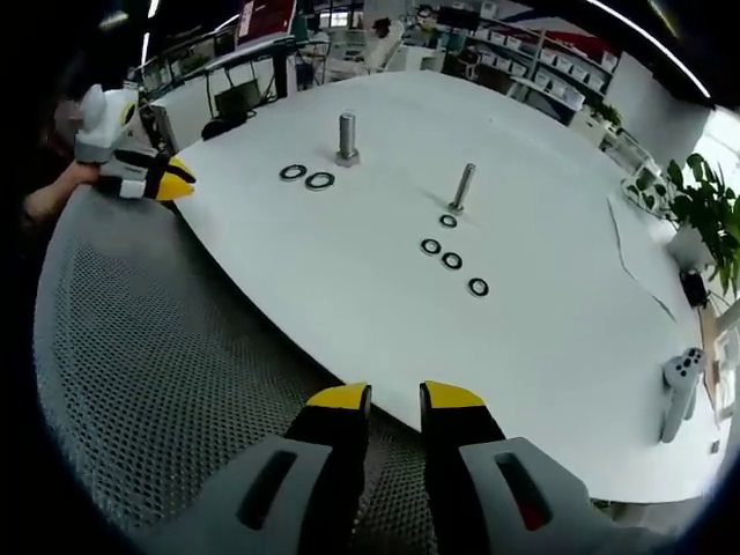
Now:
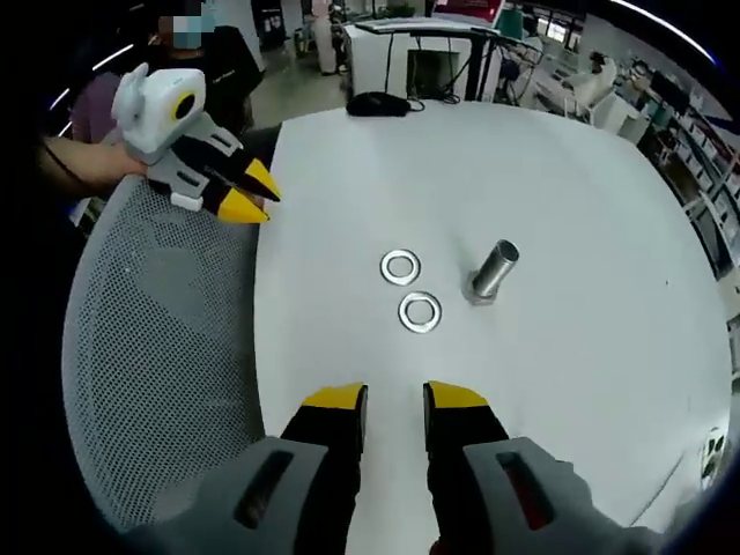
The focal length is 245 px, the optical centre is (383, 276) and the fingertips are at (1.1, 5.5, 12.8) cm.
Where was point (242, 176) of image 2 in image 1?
[167, 166]
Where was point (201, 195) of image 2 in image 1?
[145, 179]
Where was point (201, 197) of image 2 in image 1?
[145, 180]
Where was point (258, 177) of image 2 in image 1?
[178, 165]
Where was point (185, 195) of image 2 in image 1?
[134, 180]
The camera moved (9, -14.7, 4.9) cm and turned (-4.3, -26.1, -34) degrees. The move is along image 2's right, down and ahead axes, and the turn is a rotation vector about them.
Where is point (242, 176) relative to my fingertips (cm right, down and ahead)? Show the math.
In image 1: (167, 166)
Lens distortion: too large to triangulate
Depth by eye ~ 18.8 cm
Right of the camera ~ -13.2 cm
Down from the camera ~ -9.4 cm
Offset = (right, down, depth) - fingertips = (-13.2, -9.4, 18.8) - (1.1, 5.5, 12.8) = (-14.3, -14.9, 6.0) cm
Between the fingers? no
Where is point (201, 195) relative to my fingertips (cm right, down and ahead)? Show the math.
In image 1: (145, 179)
Lens distortion: too large to triangulate
Depth by eye ~ 15.7 cm
Right of the camera ~ -15.4 cm
Down from the camera ~ -6.8 cm
Offset = (right, down, depth) - fingertips = (-15.4, -6.8, 15.7) - (1.1, 5.5, 12.8) = (-16.5, -12.3, 2.9) cm
Between the fingers? no
